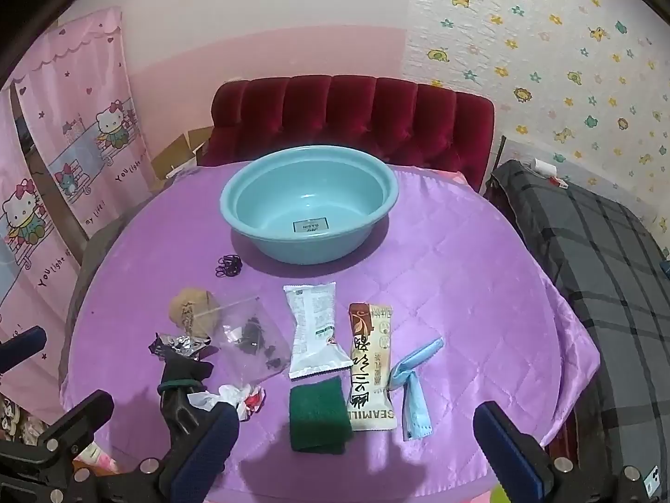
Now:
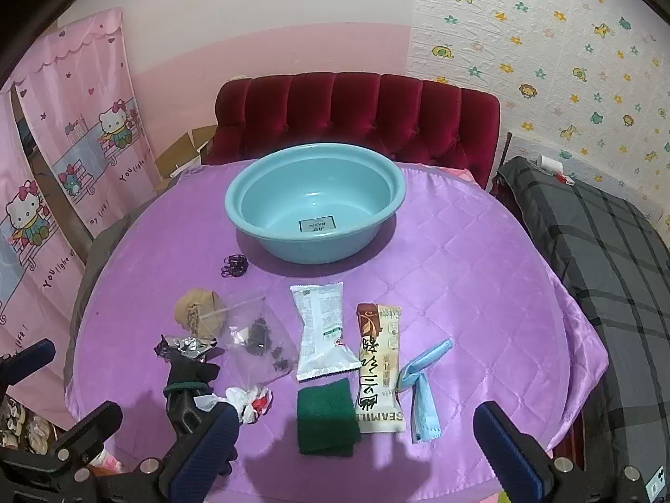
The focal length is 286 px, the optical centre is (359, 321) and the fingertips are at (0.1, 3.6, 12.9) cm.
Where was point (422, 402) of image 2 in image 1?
[413, 400]
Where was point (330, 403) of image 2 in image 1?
[322, 401]
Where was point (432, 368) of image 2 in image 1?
[423, 366]
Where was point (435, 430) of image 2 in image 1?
[426, 428]
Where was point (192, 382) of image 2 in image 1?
[186, 379]
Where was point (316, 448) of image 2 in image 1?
[309, 445]
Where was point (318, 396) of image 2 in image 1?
[310, 394]
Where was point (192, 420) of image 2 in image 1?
[186, 417]
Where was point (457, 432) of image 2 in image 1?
[449, 430]
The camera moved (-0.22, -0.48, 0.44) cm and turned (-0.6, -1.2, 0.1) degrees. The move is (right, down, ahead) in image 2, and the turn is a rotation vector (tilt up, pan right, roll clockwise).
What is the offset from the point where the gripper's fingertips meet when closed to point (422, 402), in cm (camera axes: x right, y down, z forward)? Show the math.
In image 1: (413, 400)
Lens distortion: small
With the camera's turn undone = (413, 400) rotated by (0.6, 1.2, -0.1) degrees = (419, 397)
Parallax in y = 397 − 402 = -5 px, too small to triangulate
Depth ≈ 28.2 cm
Right of the camera ≈ 6.5 cm
Down from the camera ≈ 8.4 cm
Offset = (right, down, depth) − fingertips = (6.5, 8.4, 28.2) − (0.1, 3.6, 12.9) = (6.4, 4.8, 15.3) cm
Between the fingers? no
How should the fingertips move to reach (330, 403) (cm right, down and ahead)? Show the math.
In image 1: (322, 401)
Lens distortion: small
With the camera's turn undone = (322, 401) rotated by (0.6, 1.2, -0.1) degrees = (328, 398)
Parallax in y = 398 − 403 = -5 px, too small to triangulate
Depth ≈ 29.7 cm
Right of the camera ≈ -3.1 cm
Down from the camera ≈ 8.9 cm
Offset = (right, down, depth) − fingertips = (-3.1, 8.9, 29.7) − (0.1, 3.6, 12.9) = (-3.2, 5.3, 16.8) cm
Between the fingers? no
